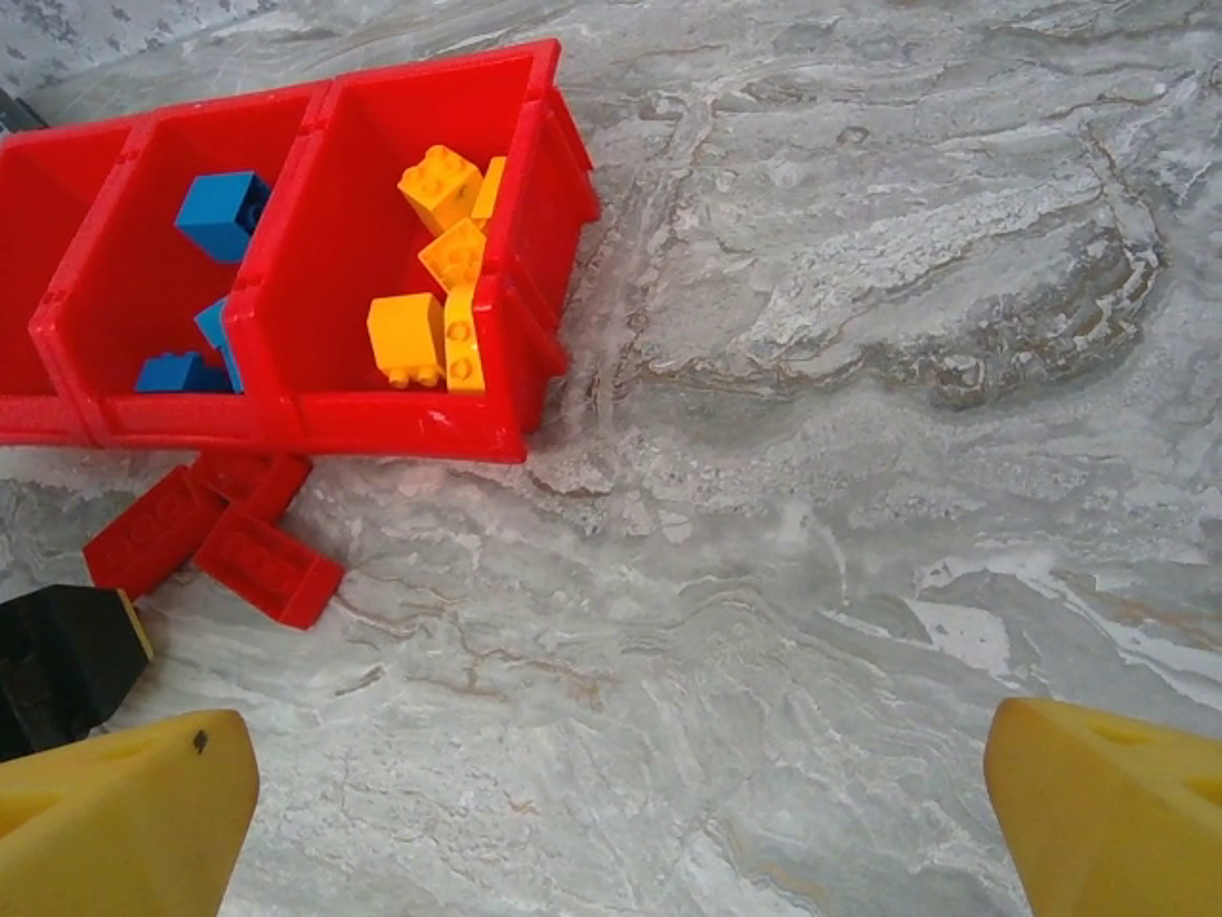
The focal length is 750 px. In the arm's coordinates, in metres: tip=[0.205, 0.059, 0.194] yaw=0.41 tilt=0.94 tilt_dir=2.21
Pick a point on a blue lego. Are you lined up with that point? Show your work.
Blue lego: pixel (222, 209)
Going straight down, the gripper lands at: (786, 794)
Error right in the image ~ -0.237 m
Error up in the image ~ 0.268 m
Image right, in the arm's axes = (cos(yaw), sin(yaw)) = (cos(0.41), sin(0.41)) = (0.917, 0.399)
Image up, in the arm's axes = (-sin(yaw), cos(yaw)) = (-0.399, 0.917)
Move = error right * image right + error up * image up = -0.237 * (0.917, 0.399) + 0.268 * (-0.399, 0.917) = (-0.324, 0.151) m
Target = tip + move = (0.205, 0.059) + (-0.324, 0.151) = (-0.119, 0.210) m
Length of the move = sqrt((-0.324)**2 + 0.151**2) = 0.357 m
Lined up (within 0.02 m)? 0.357 >= 0.02, so no
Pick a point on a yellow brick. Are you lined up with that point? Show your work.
Yellow brick: pixel (440, 186)
Going straight down, the gripper lands at: (786, 794)
Error right in the image ~ -0.129 m
Error up in the image ~ 0.271 m
Image right, in the arm's axes = (cos(yaw), sin(yaw)) = (cos(0.41), sin(0.41)) = (0.917, 0.399)
Image up, in the arm's axes = (-sin(yaw), cos(yaw)) = (-0.399, 0.917)
Move = error right * image right + error up * image up = -0.129 * (0.917, 0.399) + 0.271 * (-0.399, 0.917) = (-0.226, 0.197) m
Target = tip + move = (0.205, 0.059) + (-0.226, 0.197) = (-0.021, 0.256) m
Length of the move = sqrt((-0.226)**2 + 0.197**2) = 0.300 m
Lined up (within 0.02 m)? 0.300 >= 0.02, so no
